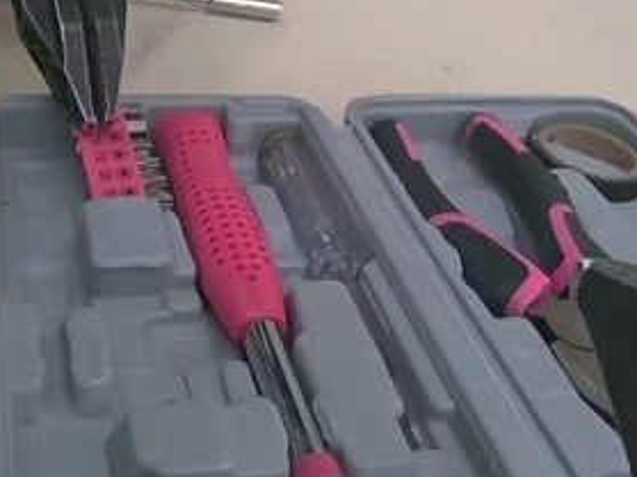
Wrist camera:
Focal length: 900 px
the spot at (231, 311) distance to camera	23.0cm.
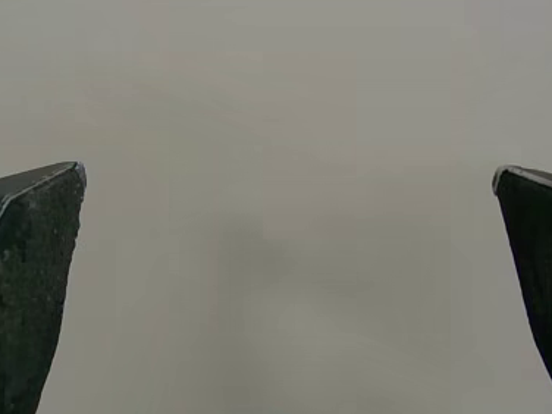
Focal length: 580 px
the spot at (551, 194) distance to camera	8.3cm.
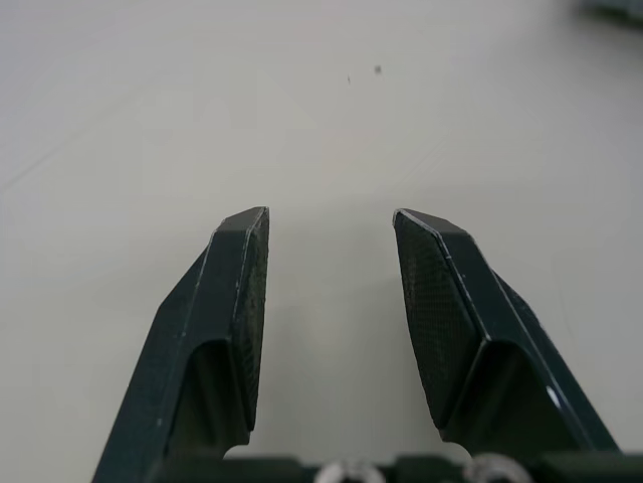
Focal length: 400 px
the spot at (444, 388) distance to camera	6.7cm.
